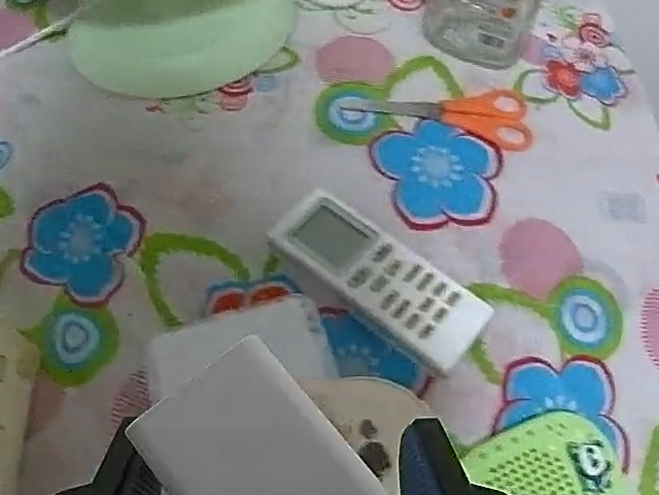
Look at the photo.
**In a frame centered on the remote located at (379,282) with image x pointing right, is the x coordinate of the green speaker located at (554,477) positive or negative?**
positive

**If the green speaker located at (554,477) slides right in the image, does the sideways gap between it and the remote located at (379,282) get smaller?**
no

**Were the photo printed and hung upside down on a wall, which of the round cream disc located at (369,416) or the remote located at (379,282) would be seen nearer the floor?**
the remote

